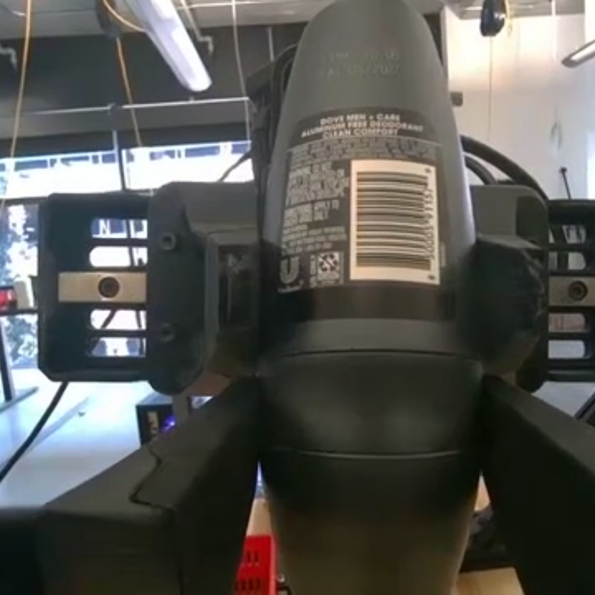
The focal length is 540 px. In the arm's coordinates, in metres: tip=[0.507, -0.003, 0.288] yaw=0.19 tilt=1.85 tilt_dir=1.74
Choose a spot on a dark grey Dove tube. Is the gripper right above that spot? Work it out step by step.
Dark grey Dove tube: at (364, 248)
Going straight down, the gripper lands at: (376, 395)
Offset right in the picture ≈ 0.000 m
Offset up in the picture ≈ -0.012 m, ignoring height (the point only appears above the landing spot because of the viewpoint)
Picture right, in the arm's axes = (cos(yaw), sin(yaw)) = (cos(0.19), sin(0.19)) = (0.982, 0.189)
Picture up, in the arm's axes = (-sin(yaw), cos(yaw)) = (-0.189, 0.982)
Move = offset right * picture right + offset up * picture up = 0.000 * (0.982, 0.189) + (-0.012) * (-0.189, 0.982) = (0.002, -0.012) m
Goal = tip + move = (0.507, -0.003) + (0.002, -0.012) = (0.509, -0.015) m
Distance to move = sqrt(0.002^2 + (-0.012)^2) = 0.012 m
Lined up (within 0.02 m)? 0.012 < 0.02, so yes
